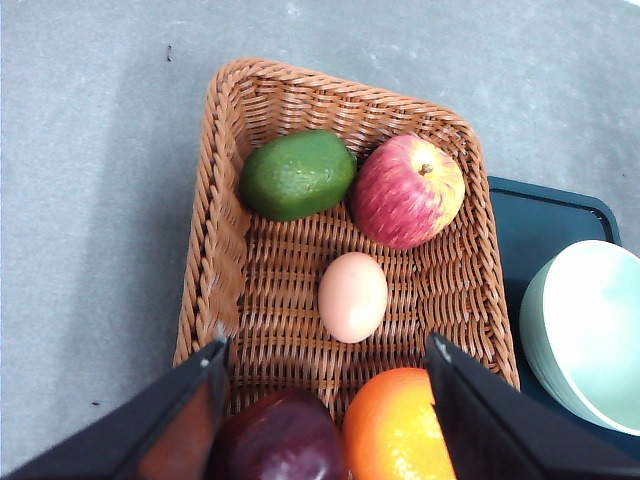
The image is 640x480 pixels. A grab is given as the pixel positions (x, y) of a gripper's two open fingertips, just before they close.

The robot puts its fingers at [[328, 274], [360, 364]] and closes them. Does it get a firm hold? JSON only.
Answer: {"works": false, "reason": "finger_hits_object"}

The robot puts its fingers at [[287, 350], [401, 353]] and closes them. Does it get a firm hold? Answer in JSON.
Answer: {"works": false, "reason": "slips"}

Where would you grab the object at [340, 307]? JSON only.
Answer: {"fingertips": [[287, 297], [392, 293]]}

